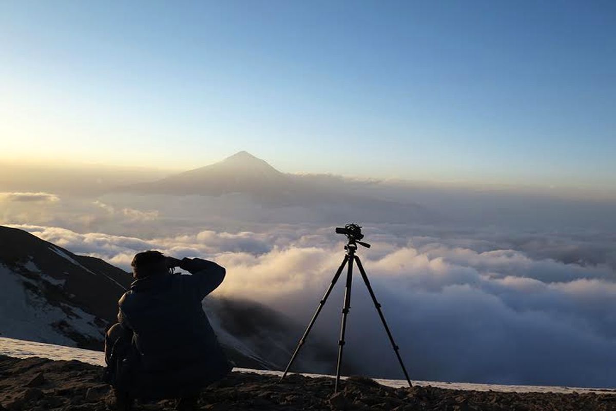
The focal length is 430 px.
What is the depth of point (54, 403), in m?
5.77
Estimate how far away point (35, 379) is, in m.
6.86
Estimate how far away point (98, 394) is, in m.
5.95
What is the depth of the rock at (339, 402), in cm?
559.8
